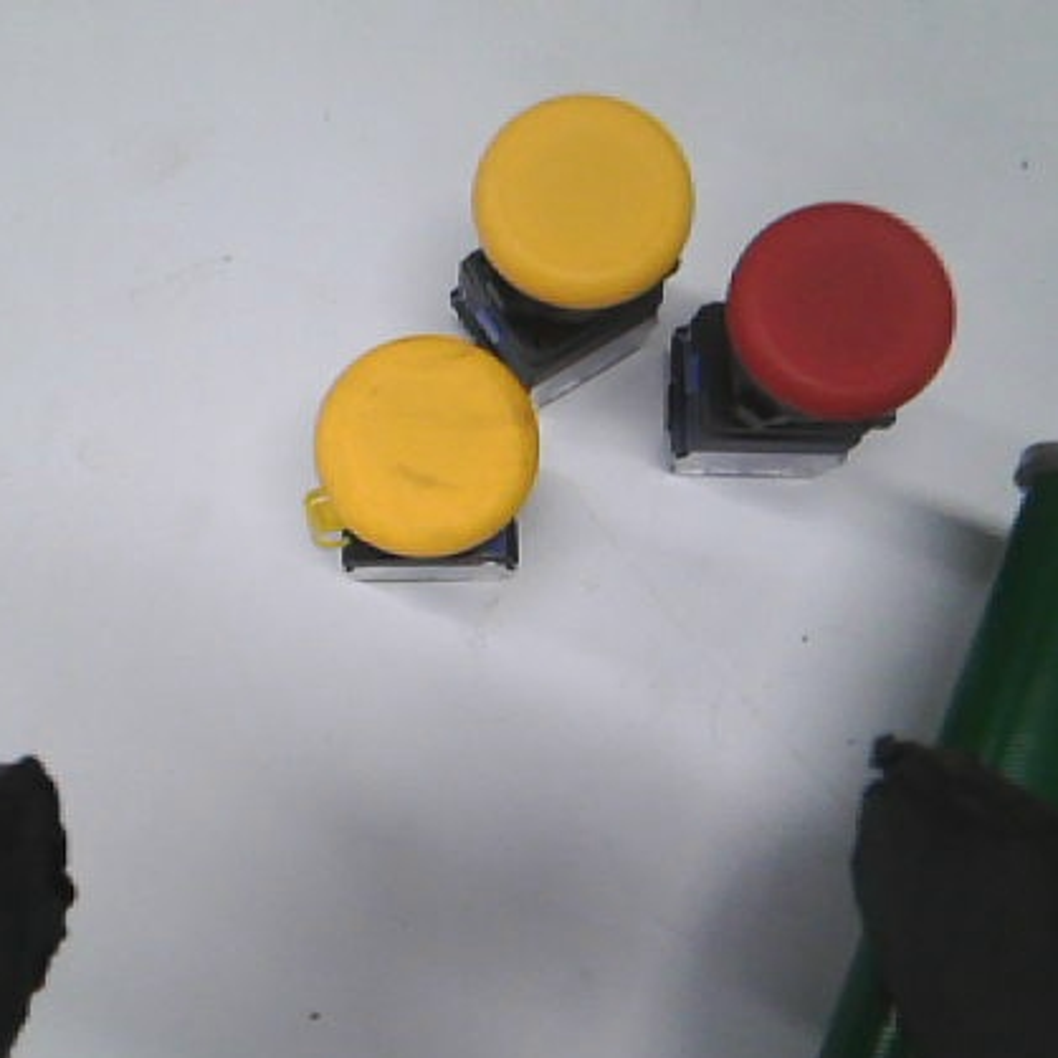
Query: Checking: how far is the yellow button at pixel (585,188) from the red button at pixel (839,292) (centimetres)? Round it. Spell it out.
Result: five centimetres
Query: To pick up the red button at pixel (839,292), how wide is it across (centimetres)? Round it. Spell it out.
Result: four centimetres
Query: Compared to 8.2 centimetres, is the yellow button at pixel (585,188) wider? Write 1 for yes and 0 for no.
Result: 0
